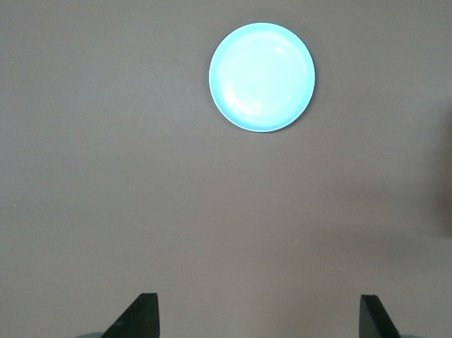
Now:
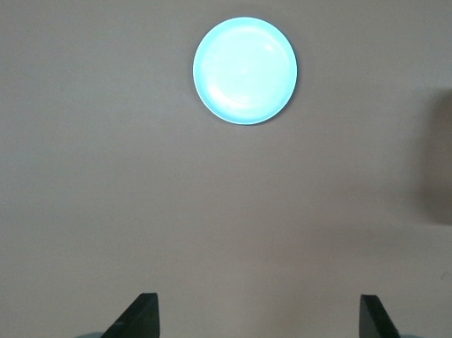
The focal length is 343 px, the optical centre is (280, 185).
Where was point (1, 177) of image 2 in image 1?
[13, 179]
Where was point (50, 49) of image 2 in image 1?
[66, 52]
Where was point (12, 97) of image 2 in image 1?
[27, 99]
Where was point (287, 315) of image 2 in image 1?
[298, 327]
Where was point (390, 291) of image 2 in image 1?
[405, 306]
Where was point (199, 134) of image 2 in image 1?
[213, 140]
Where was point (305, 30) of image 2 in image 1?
[324, 37]
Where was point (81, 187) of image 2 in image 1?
[92, 192]
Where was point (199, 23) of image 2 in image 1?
[216, 28]
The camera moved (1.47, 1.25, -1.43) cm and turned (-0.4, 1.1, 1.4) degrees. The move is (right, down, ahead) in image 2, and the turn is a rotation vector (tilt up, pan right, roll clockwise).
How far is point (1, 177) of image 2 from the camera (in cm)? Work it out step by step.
Same point in image 1: (13, 179)
Lens distortion: small
Without the rotation = (13, 179) rotated by (0.4, -1.1, -1.4) degrees = (2, 183)
Disparity in y = 183 − 177 = 6 px, too small to triangulate
Depth by eye ≈ 65.5 cm
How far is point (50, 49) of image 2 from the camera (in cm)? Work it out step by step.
Same point in image 1: (66, 52)
Lens distortion: small
Without the rotation = (66, 52) rotated by (0.4, -1.1, -1.4) degrees = (53, 53)
Disparity in y = 53 − 49 = 4 px, too small to triangulate
Depth by eye ≈ 62.0 cm
